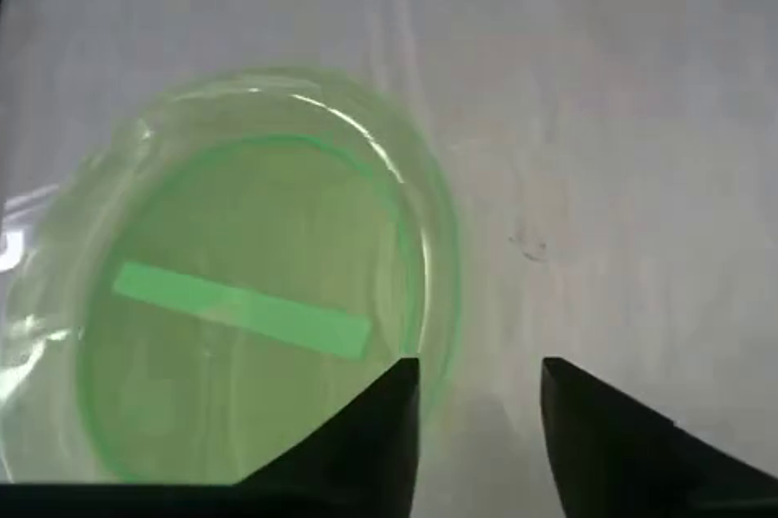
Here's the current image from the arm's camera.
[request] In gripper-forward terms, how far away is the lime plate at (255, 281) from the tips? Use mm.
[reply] approx. 56 millimeters
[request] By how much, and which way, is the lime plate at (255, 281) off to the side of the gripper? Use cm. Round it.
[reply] left by 6 centimeters
